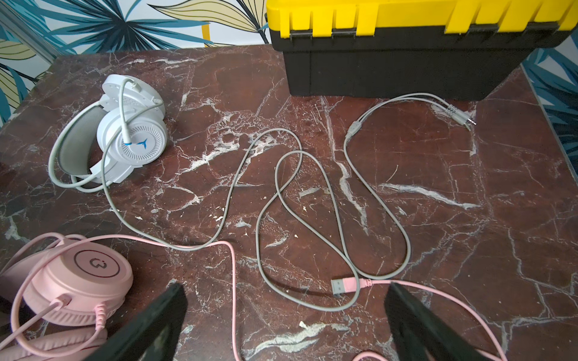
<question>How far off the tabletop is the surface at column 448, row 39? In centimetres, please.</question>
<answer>11.6cm.</answer>
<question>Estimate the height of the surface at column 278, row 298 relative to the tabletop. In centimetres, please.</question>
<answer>0.0cm.</answer>
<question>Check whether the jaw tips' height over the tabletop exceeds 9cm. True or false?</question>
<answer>True.</answer>
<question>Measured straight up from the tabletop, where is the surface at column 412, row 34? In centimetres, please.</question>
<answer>12.3cm.</answer>
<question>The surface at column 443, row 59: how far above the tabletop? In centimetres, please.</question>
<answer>8.1cm.</answer>
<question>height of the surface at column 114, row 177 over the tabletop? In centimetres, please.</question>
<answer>3.1cm.</answer>
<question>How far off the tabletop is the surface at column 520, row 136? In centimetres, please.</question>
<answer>0.0cm.</answer>
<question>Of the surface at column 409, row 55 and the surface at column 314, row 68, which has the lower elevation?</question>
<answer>The surface at column 314, row 68.</answer>
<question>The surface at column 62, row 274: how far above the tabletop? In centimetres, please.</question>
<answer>9.3cm.</answer>
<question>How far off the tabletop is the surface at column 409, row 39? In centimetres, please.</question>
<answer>11.7cm.</answer>
